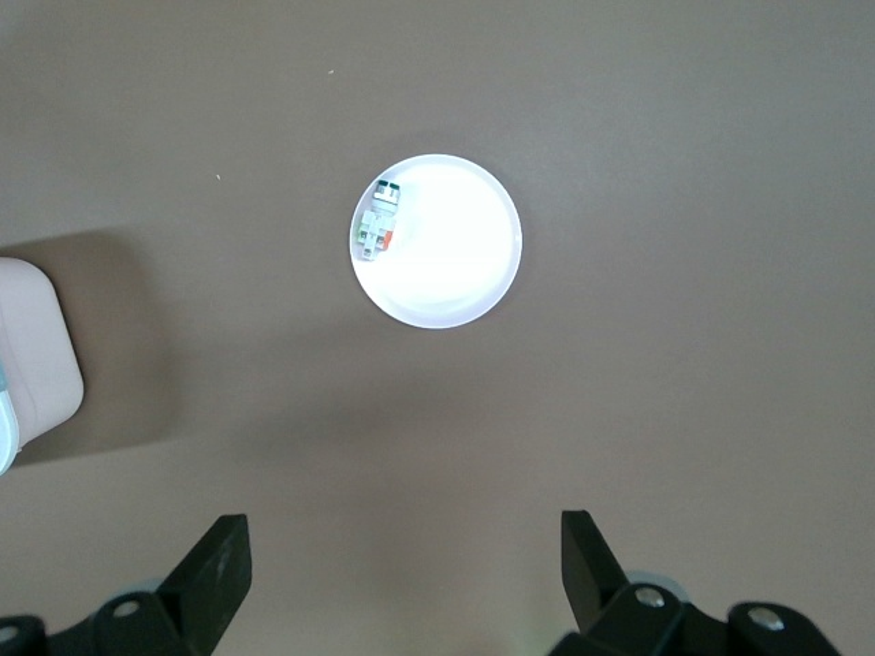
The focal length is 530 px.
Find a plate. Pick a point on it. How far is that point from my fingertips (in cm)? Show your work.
Where the fingertips would meet: pixel (406, 522), depth ~ 16.4 cm
Plate: pixel (447, 265), depth ~ 58.4 cm
Ahead = object depth - fingertip depth = 58.4 - 16.4 = 42.0 cm
Right of the fingertips ~ 1.8 cm
Down from the fingertips ~ -13.1 cm
Straight-line distance = sqrt(ahead**2 + right**2 + down**2) = sqrt(42.0**2 + 1.8**2 + (-13.1)**2) = 44.0 cm
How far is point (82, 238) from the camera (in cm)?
59.7
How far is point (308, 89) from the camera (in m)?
0.56
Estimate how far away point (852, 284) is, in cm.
57.2
